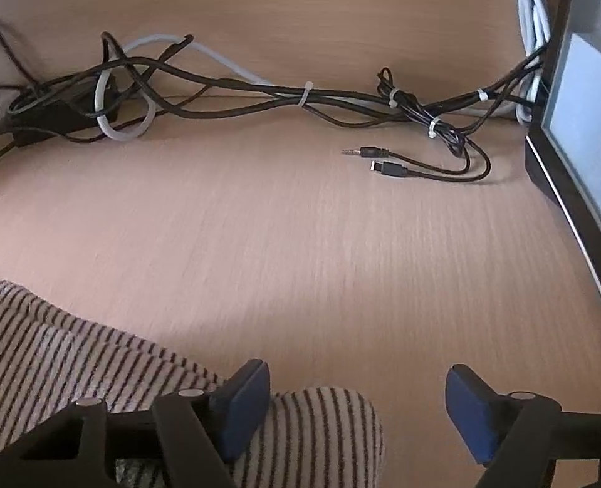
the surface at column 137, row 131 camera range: 38.5 cm
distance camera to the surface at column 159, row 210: 30.4 cm
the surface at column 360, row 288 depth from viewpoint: 24.7 cm
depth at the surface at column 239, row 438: 10.1 cm
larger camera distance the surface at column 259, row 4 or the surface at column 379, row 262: the surface at column 259, row 4
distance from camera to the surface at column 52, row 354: 13.2 cm
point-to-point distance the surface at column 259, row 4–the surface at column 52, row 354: 34.4 cm
